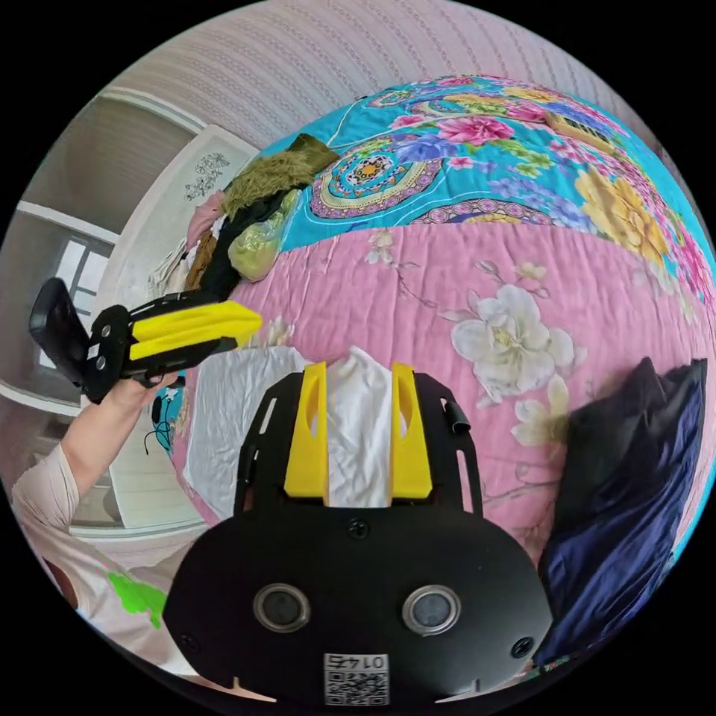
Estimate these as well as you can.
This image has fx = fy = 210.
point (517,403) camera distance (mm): 180
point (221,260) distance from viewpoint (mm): 493
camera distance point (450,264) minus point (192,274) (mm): -340
